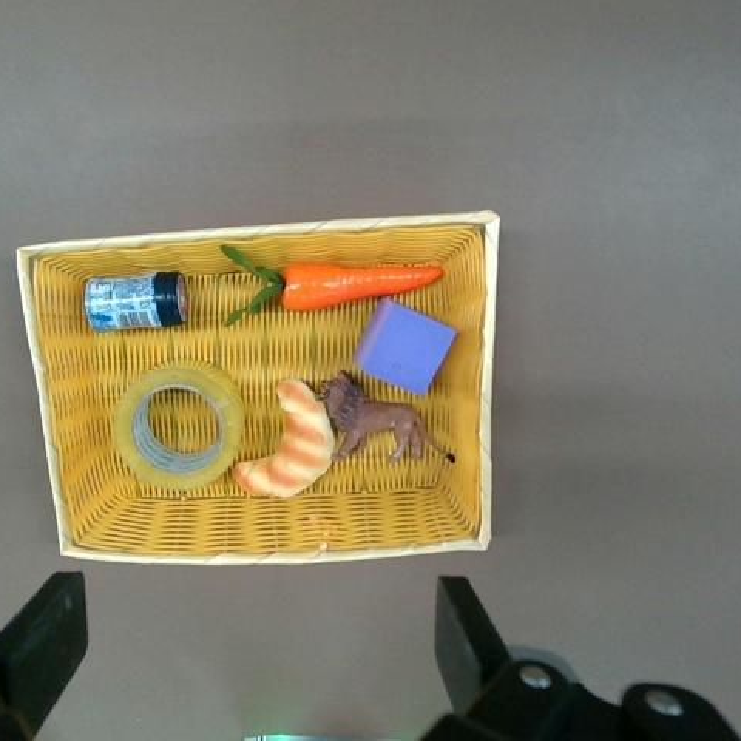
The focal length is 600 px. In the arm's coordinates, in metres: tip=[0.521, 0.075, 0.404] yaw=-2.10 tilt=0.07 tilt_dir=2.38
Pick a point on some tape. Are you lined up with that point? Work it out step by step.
Tape: pixel (178, 429)
Going straight down, the gripper lands at: (297, 357)
Offset right in the image ≈ -0.116 m
Offset up in the image ≈ -0.070 m
Image right, in the arm's axes = (cos(yaw), sin(yaw)) = (cos(-2.10), sin(-2.10)) = (-0.505, -0.863)
Image up, in the arm's axes = (-sin(yaw), cos(yaw)) = (0.863, -0.505)
Move = offset right × image right + offset up × image up = -0.116 × (-0.505, -0.863) + (-0.070) × (0.863, -0.505) = (-0.002, 0.135) m
New position = tip + move = (0.521, 0.075) + (-0.002, 0.135) = (0.519, 0.210) m
Length of the move = √((-0.002)² + 0.135²) = 0.135 m
Lined up (within 0.02 m)? 0.135 ≥ 0.02, so no
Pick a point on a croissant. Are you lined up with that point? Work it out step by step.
Croissant: pixel (289, 443)
Going straight down, the gripper lands at: (297, 357)
Offset right in the image ≈ -0.008 m
Offset up in the image ≈ -0.075 m
Image right, in the arm's axes = (cos(yaw), sin(yaw)) = (cos(-2.10), sin(-2.10)) = (-0.505, -0.863)
Image up, in the arm's axes = (-sin(yaw), cos(yaw)) = (0.863, -0.505)
Move = offset right × image right + offset up × image up = -0.008 × (-0.505, -0.863) + (-0.075) × (0.863, -0.505) = (-0.061, 0.045) m
New position = tip + move = (0.521, 0.075) + (-0.061, 0.045) = (0.460, 0.120) m
Length of the move = √((-0.061)² + 0.045²) = 0.076 m
Lined up (within 0.02 m)? 0.076 ≥ 0.02, so no
